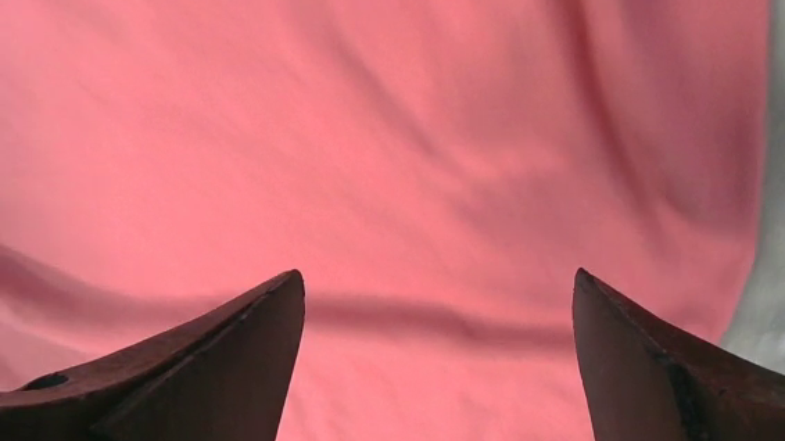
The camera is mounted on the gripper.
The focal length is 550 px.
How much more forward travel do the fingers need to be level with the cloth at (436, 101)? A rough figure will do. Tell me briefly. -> 8cm forward.
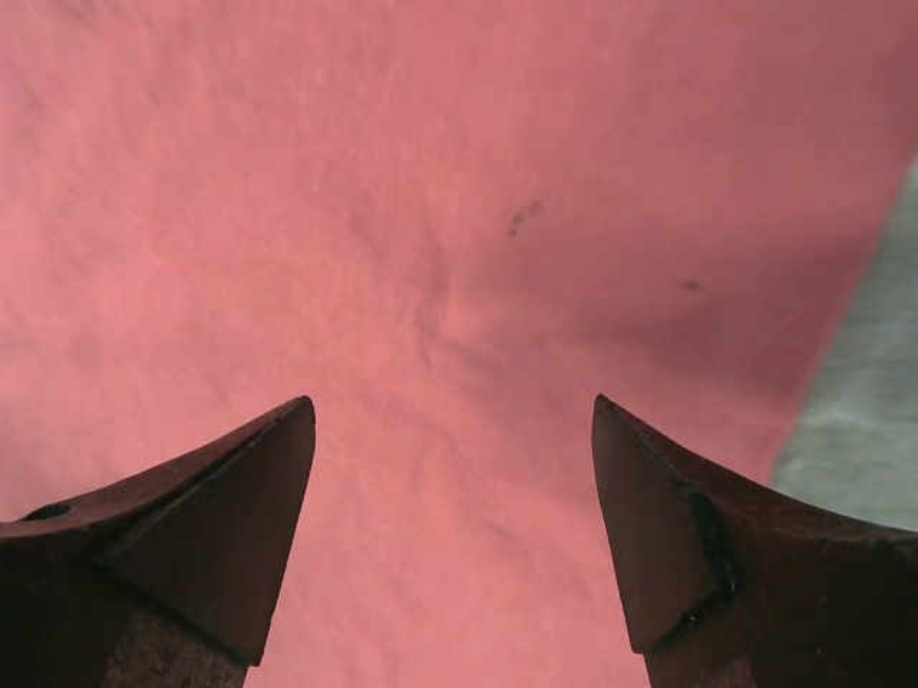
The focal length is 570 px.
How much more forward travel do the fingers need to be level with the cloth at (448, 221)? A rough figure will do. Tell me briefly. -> 7cm forward.
